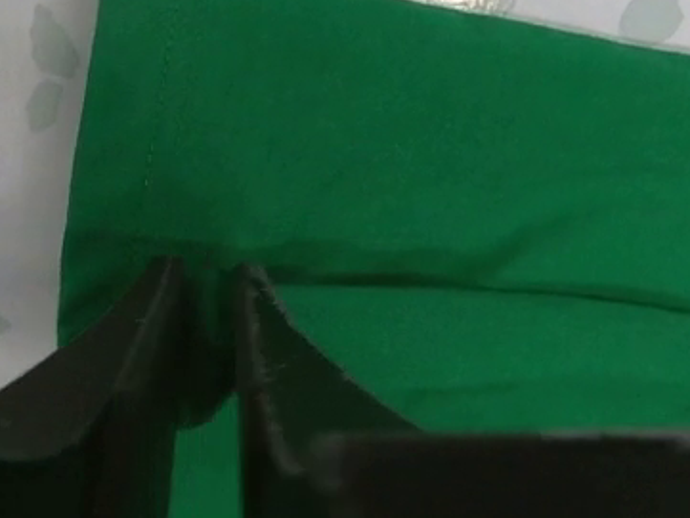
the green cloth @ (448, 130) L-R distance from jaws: Right 2.2 inches
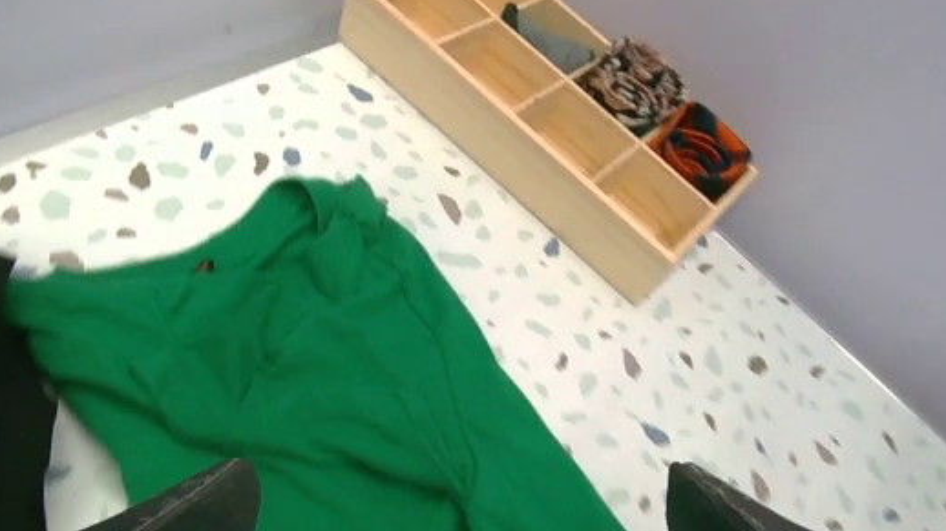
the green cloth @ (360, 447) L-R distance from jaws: Left 2.5 inches
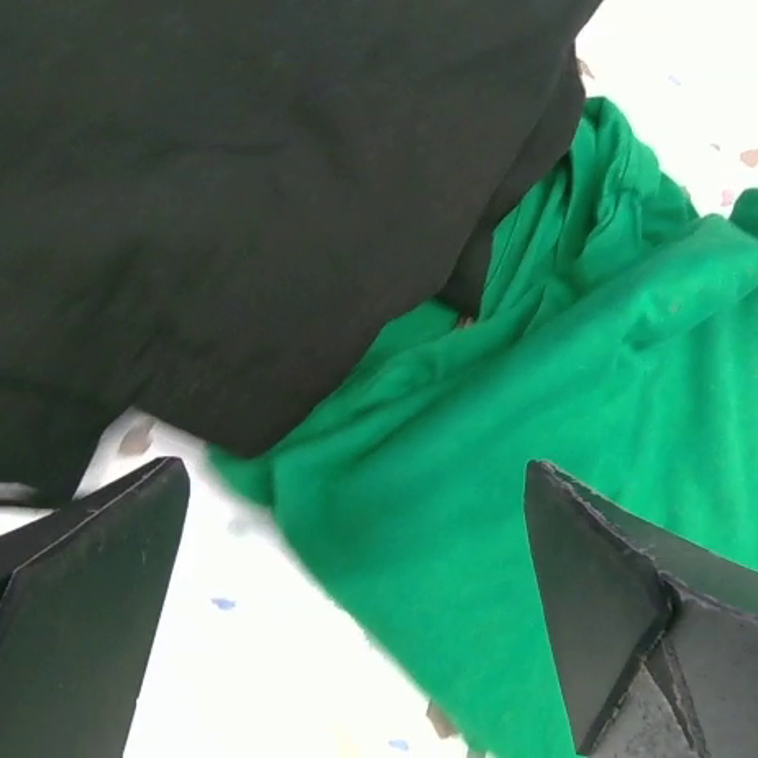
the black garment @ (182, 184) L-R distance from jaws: Left 1.9 inches
